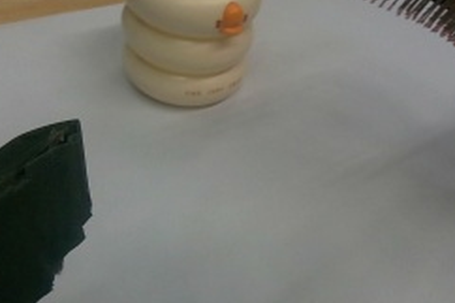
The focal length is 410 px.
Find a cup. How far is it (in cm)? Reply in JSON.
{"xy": [188, 17], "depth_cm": 27.0}
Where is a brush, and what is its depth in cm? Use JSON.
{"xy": [454, 10], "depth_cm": 19.6}
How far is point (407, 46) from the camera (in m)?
0.474
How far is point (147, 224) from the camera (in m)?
0.250
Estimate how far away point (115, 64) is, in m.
0.354
